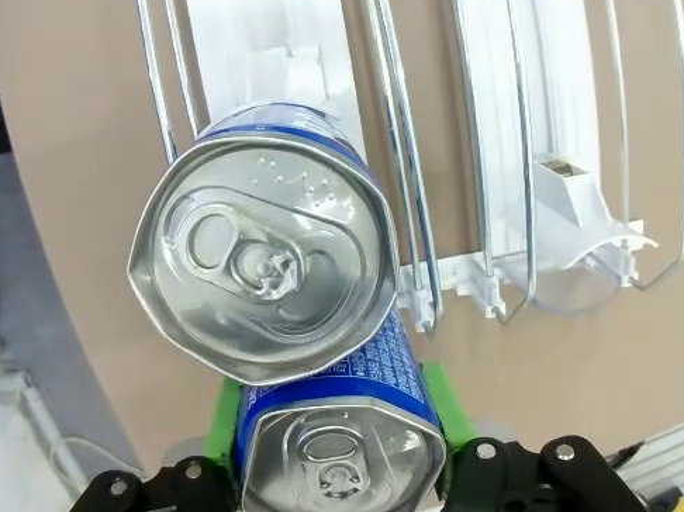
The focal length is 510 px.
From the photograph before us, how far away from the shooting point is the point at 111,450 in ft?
4.52

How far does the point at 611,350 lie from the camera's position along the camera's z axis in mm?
278

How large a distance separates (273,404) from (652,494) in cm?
66.3

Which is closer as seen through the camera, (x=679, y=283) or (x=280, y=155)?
(x=280, y=155)

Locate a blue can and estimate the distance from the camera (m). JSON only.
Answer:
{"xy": [342, 470], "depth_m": 0.108}

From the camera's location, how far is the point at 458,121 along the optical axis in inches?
8.79

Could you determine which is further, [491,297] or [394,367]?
[491,297]

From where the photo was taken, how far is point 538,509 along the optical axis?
0.10 meters

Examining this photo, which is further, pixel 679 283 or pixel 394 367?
pixel 679 283

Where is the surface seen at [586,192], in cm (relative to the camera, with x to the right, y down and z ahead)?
(9.9, -2.6, 18.9)

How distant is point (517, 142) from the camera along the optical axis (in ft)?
0.74

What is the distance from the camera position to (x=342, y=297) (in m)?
0.10

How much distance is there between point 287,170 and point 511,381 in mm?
234

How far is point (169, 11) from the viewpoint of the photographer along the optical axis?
0.20m

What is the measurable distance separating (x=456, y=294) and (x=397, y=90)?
0.351ft

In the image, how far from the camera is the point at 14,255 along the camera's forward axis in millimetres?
1152

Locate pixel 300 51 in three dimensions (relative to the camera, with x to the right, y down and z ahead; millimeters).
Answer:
(-17, -88, 206)

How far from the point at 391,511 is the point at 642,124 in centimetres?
22.9
